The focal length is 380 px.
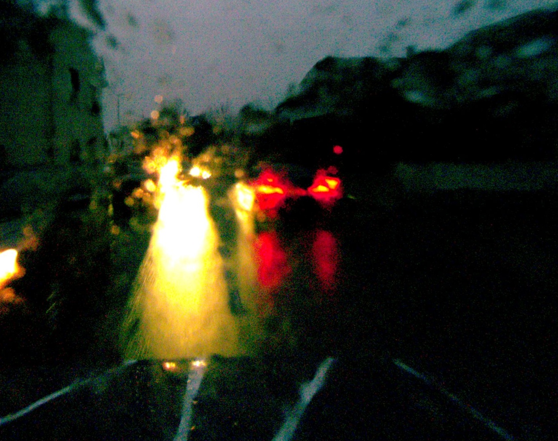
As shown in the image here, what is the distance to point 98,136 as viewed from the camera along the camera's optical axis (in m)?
17.6

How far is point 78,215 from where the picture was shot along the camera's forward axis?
3.69 m

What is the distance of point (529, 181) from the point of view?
1135 centimetres

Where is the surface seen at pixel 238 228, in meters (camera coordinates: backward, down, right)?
(-9.73, 0.20, -1.05)

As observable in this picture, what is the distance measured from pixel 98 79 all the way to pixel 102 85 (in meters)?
0.75

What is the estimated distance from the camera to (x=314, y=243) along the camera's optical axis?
8.30 m

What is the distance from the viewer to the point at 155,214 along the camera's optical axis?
11.9m

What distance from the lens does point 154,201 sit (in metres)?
13.1

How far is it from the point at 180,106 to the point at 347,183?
5205 centimetres

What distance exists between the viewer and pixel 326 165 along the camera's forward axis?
54.7 feet

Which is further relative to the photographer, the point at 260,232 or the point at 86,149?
the point at 86,149

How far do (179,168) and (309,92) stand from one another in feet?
54.0

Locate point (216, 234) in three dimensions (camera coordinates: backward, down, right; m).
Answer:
(-8.89, 0.32, -1.48)

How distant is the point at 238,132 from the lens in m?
46.2

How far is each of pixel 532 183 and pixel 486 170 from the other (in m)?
1.15

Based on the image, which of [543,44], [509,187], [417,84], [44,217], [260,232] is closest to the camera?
[44,217]

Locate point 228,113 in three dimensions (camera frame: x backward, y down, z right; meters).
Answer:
(-44.95, -12.79, -6.09)

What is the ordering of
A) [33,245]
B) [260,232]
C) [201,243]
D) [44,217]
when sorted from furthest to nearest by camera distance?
1. [260,232]
2. [201,243]
3. [44,217]
4. [33,245]

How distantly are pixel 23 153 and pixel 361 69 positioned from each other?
98.5 ft

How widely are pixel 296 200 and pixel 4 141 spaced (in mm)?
10103

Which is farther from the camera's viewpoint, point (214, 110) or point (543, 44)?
point (214, 110)

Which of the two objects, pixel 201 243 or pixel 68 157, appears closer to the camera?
pixel 201 243

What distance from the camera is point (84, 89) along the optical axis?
1470 centimetres
